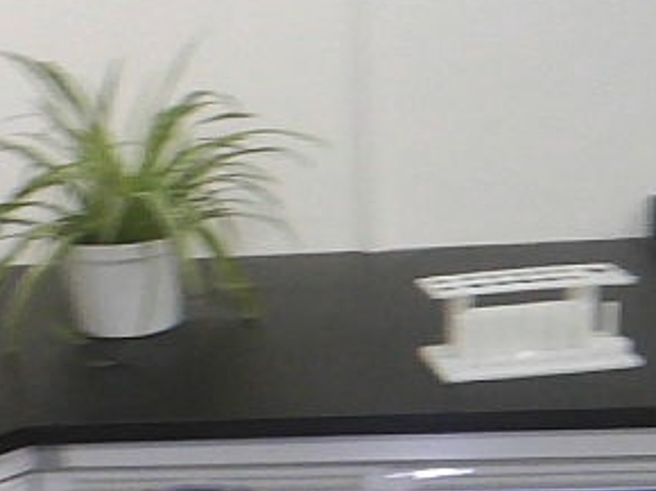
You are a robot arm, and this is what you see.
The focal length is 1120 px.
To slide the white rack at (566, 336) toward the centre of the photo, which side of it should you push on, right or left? right
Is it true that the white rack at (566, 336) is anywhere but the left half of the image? yes
